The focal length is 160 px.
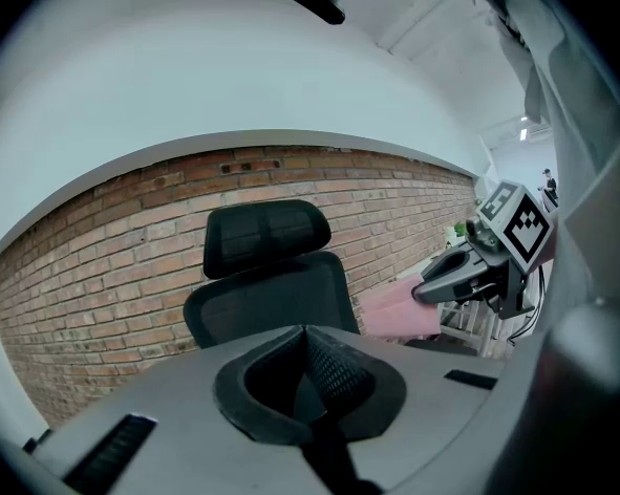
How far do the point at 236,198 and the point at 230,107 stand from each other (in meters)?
0.33

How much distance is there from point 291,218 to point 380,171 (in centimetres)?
71.9

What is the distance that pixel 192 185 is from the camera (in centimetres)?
47.3

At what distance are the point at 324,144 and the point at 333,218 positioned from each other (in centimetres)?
34.2

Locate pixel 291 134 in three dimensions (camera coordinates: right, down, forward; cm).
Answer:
(-6.6, -42.2, 51.5)

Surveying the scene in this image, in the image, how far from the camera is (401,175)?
0.94 meters

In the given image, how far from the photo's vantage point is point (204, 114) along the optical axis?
35.6 cm

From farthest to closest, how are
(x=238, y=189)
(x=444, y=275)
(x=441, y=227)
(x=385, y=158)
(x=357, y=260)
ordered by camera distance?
(x=441, y=227) > (x=385, y=158) > (x=357, y=260) > (x=238, y=189) > (x=444, y=275)

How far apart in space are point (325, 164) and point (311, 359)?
77.2 cm

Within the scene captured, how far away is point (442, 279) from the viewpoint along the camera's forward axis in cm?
17.1

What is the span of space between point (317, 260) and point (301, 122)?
20.67 inches

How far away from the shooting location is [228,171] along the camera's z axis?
52.8 cm

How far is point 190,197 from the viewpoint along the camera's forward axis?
47.0 cm

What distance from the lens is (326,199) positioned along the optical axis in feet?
2.27

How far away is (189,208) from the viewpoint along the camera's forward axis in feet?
1.54

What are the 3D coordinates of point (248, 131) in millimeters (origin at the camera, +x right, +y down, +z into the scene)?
(-199, -382, 428)

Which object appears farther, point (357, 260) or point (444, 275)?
point (357, 260)

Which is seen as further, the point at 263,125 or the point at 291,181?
the point at 291,181

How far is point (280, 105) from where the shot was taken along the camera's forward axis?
462 millimetres

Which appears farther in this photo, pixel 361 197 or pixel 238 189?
pixel 361 197

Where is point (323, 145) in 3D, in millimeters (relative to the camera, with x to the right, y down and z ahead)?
(65, -462, 643)

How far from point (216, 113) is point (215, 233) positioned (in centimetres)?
41.9

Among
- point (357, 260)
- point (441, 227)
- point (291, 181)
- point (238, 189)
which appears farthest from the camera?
point (441, 227)
